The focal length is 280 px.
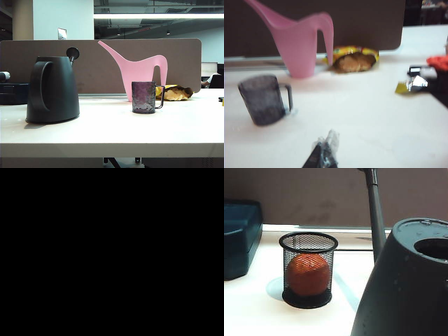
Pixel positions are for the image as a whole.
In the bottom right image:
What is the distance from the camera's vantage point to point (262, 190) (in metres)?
0.71

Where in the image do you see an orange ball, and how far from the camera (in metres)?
[306,272], 0.409 metres

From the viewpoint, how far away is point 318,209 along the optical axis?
0.75 meters

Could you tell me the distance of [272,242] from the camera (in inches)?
27.18

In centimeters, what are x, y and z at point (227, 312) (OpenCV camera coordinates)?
(-16.3, 9.2, 40.9)

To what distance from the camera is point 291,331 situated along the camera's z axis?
37.7cm

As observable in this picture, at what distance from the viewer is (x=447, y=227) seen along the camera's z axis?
0.886 feet

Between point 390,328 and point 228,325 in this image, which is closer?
point 390,328

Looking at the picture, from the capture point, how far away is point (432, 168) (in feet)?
2.43

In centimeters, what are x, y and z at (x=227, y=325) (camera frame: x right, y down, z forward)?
(-15.4, 10.4, 38.2)

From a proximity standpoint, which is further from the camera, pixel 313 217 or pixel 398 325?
pixel 313 217

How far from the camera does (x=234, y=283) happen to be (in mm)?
492

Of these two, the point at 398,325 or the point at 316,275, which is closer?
the point at 398,325

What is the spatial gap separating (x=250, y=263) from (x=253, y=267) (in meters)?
0.01

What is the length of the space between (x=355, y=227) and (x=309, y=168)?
20.0 cm

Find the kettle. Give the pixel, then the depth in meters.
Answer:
(417, 320), 0.216 meters

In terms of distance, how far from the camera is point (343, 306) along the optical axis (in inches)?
17.36

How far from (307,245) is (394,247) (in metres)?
0.25

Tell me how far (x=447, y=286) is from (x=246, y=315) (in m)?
0.30
